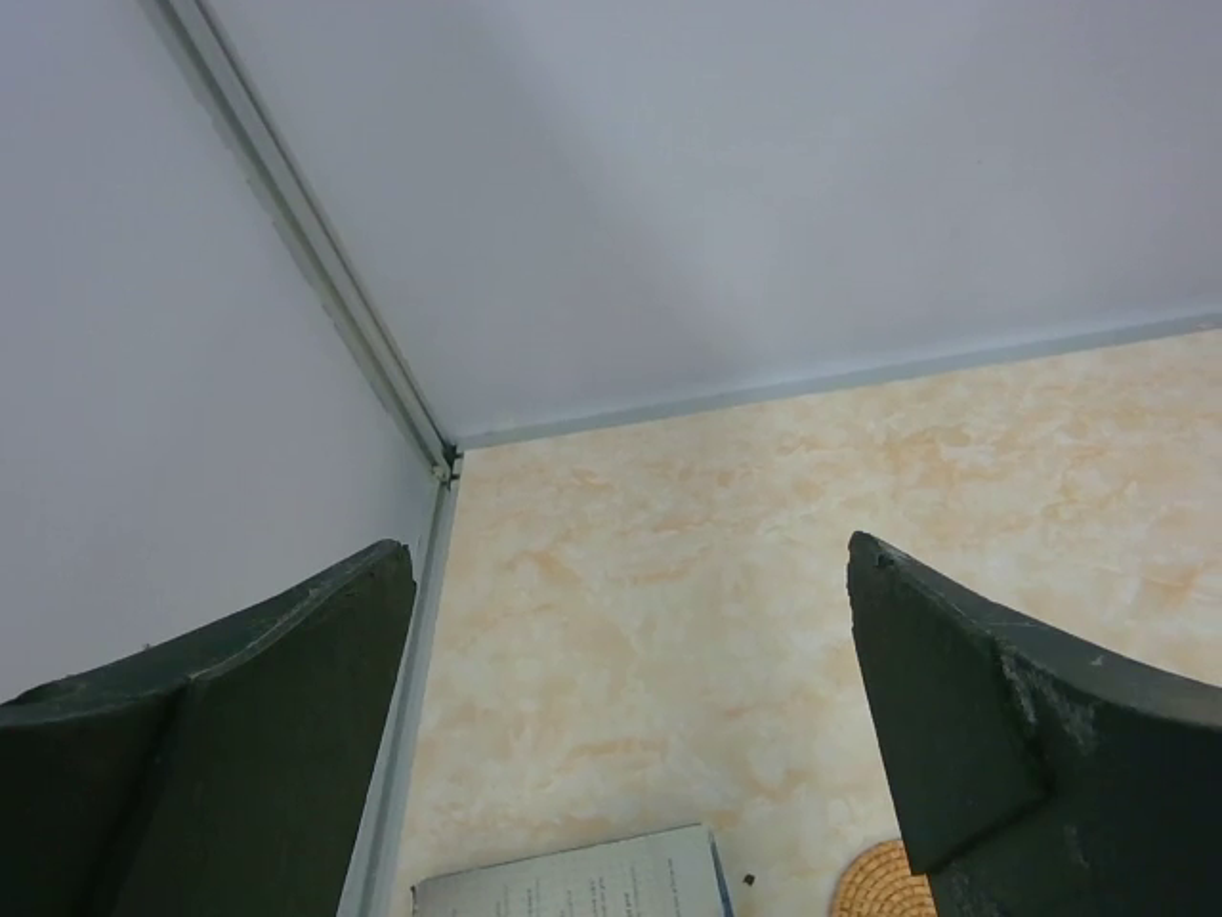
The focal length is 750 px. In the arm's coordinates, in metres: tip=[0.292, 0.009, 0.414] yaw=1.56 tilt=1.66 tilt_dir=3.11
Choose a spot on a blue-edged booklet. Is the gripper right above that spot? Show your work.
Blue-edged booklet: at (573, 879)
Spot straight below the gripper: below the image
Gap right in the image ~ -0.111 m
Gap up in the image ~ 0.046 m
Image right, in the arm's axes = (cos(yaw), sin(yaw)) = (cos(1.56), sin(1.56)) = (0.011, 1.000)
Image up, in the arm's axes = (-sin(yaw), cos(yaw)) = (-1.000, 0.011)
Move = gap right * image right + gap up * image up = -0.111 * (0.011, 1.000) + 0.046 * (-1.000, 0.011) = (-0.047, -0.110) m
Goal = tip + move = (0.292, 0.009) + (-0.047, -0.110) = (0.245, -0.101) m
Distance to move = sqrt((-0.047)**2 + (-0.110)**2) = 0.120 m
Lined up (within 0.02 m)? 0.120 >= 0.02, so no
